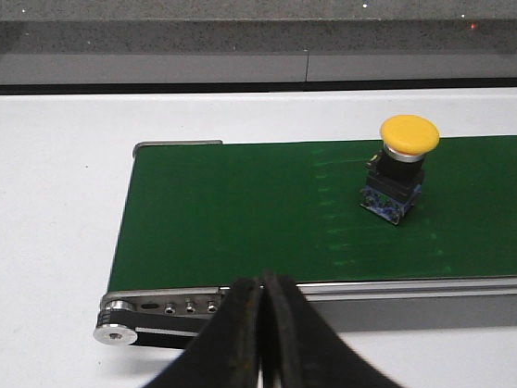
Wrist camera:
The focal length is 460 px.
> How far forward of the tool tip is the yellow button, along the tool axis?
approximately 209 millimetres
> Which way and how far, horizontally and vertically, to line the fingers up with the yellow button?
right 104 millimetres, then up 7 millimetres
